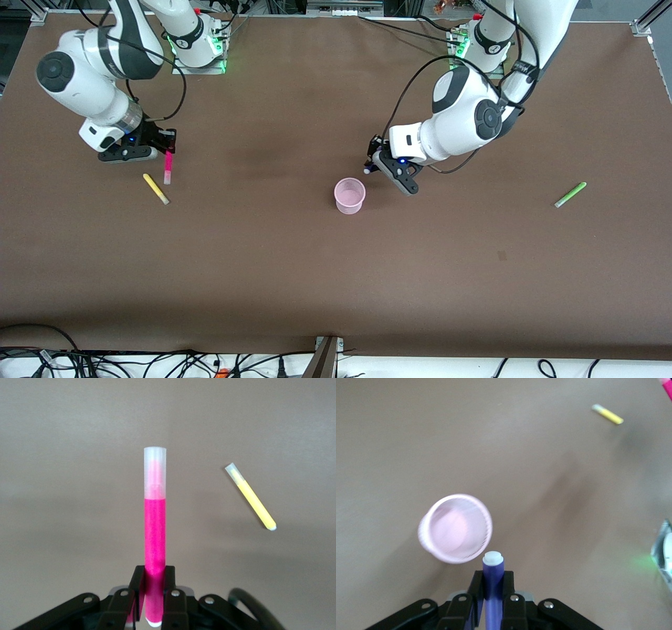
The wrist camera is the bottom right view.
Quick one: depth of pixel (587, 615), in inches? It's about 19.1 inches away.
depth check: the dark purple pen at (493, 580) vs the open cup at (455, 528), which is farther The open cup is further away.
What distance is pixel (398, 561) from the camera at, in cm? Around 31.8 centimeters.
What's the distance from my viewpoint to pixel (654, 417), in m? Close to 0.810 meters.
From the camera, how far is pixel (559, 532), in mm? About 480 millimeters from the camera.
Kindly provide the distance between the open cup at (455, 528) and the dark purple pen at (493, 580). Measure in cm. Close to 21.6 centimeters.
